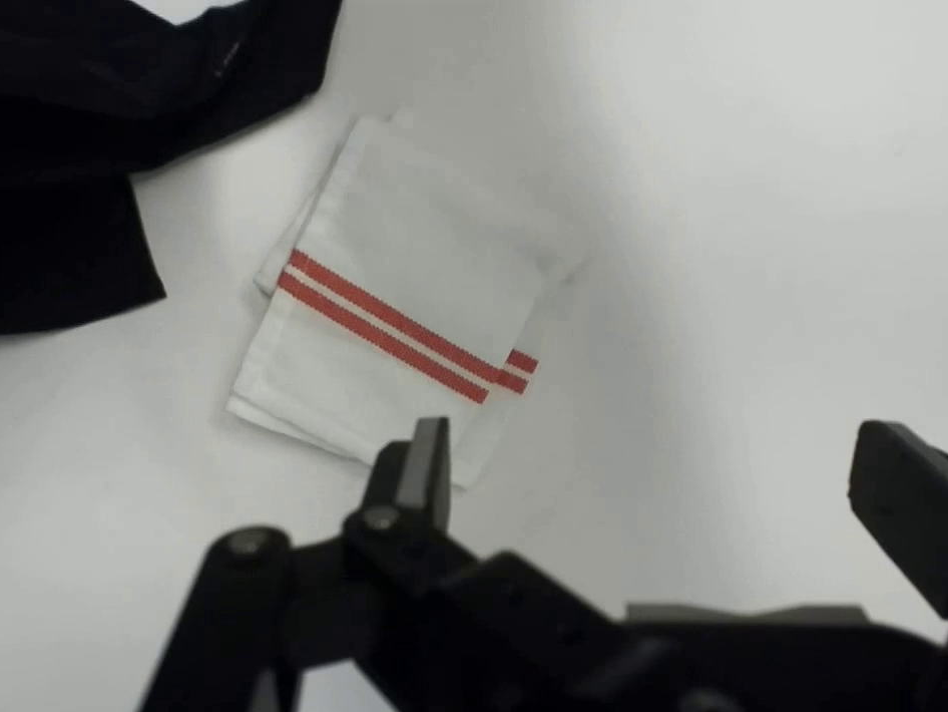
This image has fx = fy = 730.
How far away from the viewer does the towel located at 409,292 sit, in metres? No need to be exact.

0.45 m

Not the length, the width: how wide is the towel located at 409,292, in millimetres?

170 mm

